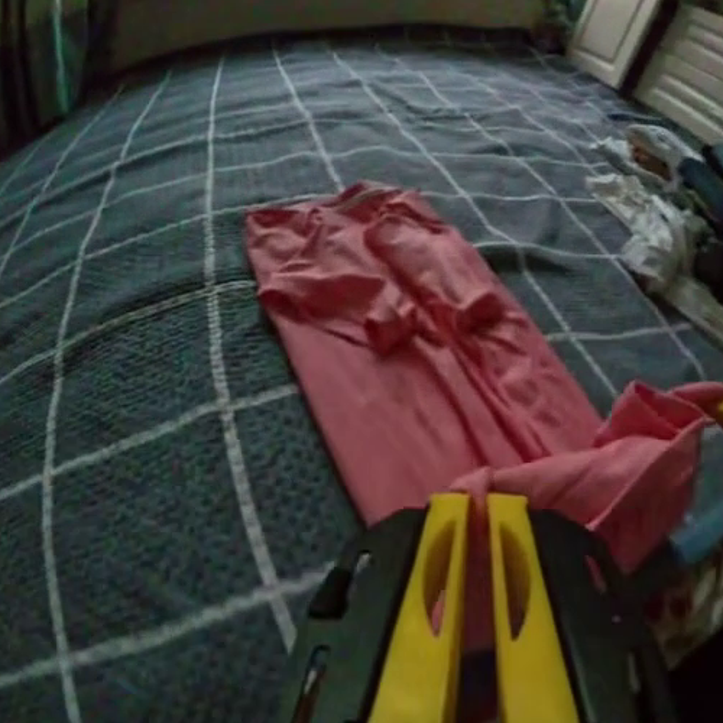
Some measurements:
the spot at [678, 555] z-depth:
245 mm
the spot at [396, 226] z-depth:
474 mm
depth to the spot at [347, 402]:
332 mm
